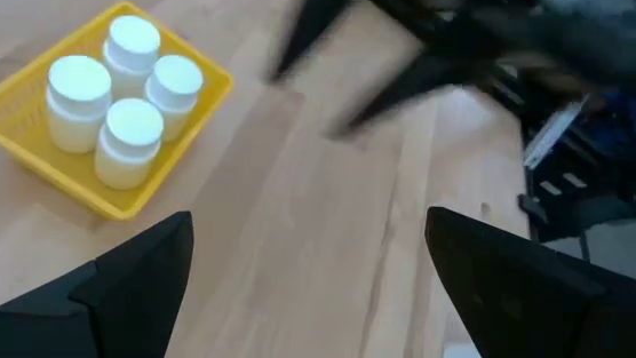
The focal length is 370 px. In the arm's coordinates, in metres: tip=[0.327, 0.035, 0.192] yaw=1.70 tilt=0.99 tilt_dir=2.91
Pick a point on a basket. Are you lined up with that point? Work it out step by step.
Basket: at (7, 116)
Going straight down, the gripper lands at: (153, 315)
Error right in the picture ≈ -0.123 m
Error up in the picture ≈ 0.114 m
Picture right, in the arm's axes = (cos(yaw), sin(yaw)) = (cos(1.70), sin(1.70)) = (-0.129, 0.992)
Picture up, in the arm's axes = (-sin(yaw), cos(yaw)) = (-0.992, -0.129)
Move = error right · picture right + error up · picture up = -0.123 · (-0.129, 0.992) + 0.114 · (-0.992, -0.129) = (-0.097, -0.137) m
Target = tip + move = (0.327, 0.035) + (-0.097, -0.137) = (0.230, -0.102) m
Distance to move = √((-0.097)² + (-0.137)²) = 0.168 m
Lined up (within 0.02 m)? 0.168 ≥ 0.02, so no
